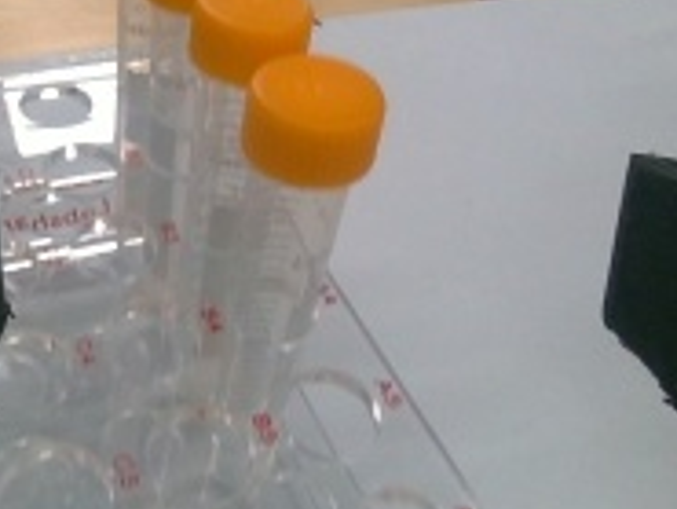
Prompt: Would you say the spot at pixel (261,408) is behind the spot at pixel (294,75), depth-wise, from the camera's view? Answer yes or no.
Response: yes

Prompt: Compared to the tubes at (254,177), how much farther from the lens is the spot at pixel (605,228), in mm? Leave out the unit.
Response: 185

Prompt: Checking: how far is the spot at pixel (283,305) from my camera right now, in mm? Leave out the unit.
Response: 143

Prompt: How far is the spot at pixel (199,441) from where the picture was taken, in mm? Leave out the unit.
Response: 131

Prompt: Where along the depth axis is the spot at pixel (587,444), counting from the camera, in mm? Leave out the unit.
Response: 236

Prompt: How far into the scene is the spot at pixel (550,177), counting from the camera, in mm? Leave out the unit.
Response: 320

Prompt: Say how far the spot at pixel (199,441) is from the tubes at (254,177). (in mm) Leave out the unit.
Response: 45

